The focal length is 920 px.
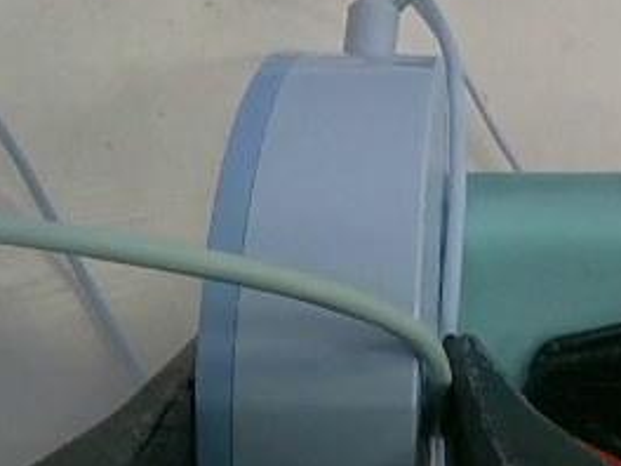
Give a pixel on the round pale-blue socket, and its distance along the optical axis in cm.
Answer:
[323, 403], 11.5 cm

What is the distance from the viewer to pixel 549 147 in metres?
0.400

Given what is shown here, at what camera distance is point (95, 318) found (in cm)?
26.3

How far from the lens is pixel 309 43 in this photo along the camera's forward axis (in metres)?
0.332

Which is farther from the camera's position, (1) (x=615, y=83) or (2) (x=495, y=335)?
(1) (x=615, y=83)

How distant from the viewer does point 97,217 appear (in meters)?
0.270

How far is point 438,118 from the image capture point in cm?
13.1

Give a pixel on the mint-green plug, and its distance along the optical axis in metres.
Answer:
(575,245), 0.154 metres

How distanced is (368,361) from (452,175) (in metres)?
0.045

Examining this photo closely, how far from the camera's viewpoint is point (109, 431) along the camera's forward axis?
0.348 ft

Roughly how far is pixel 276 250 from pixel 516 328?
0.059 metres

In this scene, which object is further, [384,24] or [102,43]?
[102,43]

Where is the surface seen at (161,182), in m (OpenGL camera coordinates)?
(-0.045, 0.016, -0.284)

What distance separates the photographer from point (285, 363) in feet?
0.379

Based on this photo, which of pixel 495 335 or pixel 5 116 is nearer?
pixel 495 335

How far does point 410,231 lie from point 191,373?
0.036 metres

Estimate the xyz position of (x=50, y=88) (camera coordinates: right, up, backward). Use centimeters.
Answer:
(-7.5, 4.2, -27.0)

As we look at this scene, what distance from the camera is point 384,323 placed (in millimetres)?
112

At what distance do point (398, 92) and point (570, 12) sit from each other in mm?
338
